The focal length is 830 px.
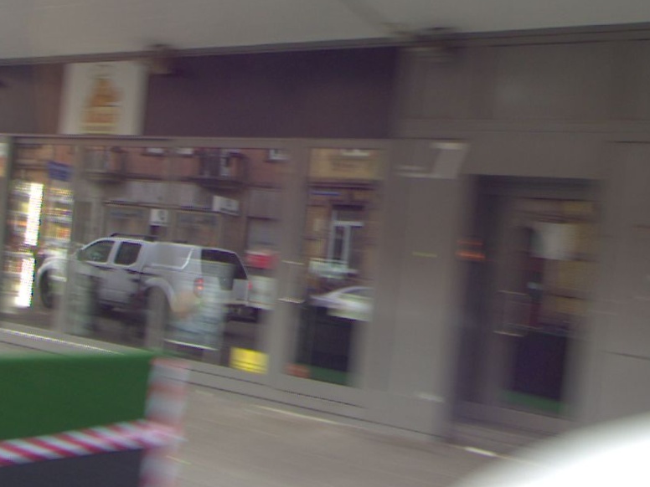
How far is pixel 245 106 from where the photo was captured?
27.3 ft

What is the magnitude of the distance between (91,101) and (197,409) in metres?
3.86

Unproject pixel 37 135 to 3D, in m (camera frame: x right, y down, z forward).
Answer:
(-3.44, -1.22, 10.04)

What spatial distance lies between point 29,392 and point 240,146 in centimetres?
301

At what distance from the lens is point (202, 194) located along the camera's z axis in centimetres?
1513

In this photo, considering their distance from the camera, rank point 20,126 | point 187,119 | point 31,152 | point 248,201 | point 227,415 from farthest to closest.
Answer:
point 248,201, point 31,152, point 20,126, point 187,119, point 227,415

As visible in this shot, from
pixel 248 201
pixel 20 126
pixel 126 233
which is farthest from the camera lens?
pixel 248 201

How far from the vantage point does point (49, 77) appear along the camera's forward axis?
9994 mm

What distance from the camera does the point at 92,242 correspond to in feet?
32.1

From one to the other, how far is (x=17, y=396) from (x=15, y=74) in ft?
14.6

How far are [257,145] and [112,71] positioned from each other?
89.2 inches

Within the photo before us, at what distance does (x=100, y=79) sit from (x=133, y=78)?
1.79ft

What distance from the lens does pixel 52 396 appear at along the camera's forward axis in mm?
7673

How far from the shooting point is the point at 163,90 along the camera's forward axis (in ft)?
29.2

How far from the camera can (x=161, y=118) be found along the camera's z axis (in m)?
8.97

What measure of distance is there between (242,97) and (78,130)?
7.92 feet

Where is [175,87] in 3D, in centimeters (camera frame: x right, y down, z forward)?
(-158, -155, 880)

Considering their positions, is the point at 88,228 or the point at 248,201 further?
the point at 248,201

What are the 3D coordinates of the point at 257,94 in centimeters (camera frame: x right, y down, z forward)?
(-68, -139, 820)

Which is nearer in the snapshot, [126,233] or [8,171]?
[8,171]

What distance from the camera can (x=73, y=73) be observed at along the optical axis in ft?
31.9

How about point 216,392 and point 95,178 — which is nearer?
point 216,392

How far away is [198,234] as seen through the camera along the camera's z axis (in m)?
15.1
